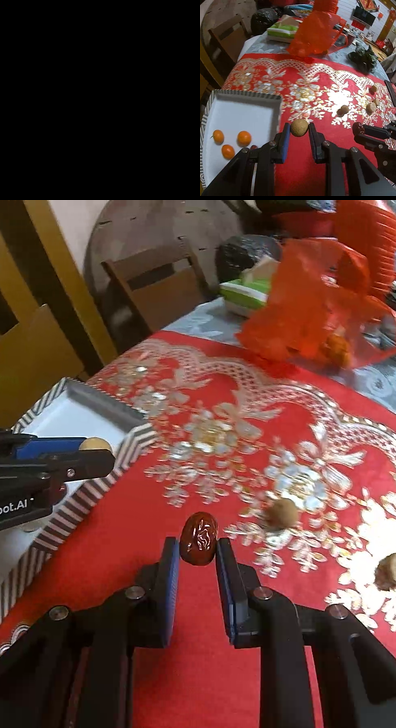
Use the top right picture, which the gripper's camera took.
Query: How far off is the longan at (300, 127) from whoever took this picture?
Result: ~10.7 cm
Query: Distance from camera: which is greater, pixel (311, 176) or pixel (251, 55)?
Result: Pixel (251, 55)
Query: What's the depth to pixel (271, 114)?
Result: ~21.0 cm
Query: Find the distance between pixel (260, 126) and the camera.
Result: ~19.3 cm
Query: Of pixel (254, 35) and pixel (267, 155), which has the smaller depth?
Result: Pixel (267, 155)
Query: distance camera pixel (240, 50)
Result: ~60.2 cm
Query: How far apart are pixel (267, 155) and the longan at (300, 127) in real space, point to point?
Result: ~5.5 cm
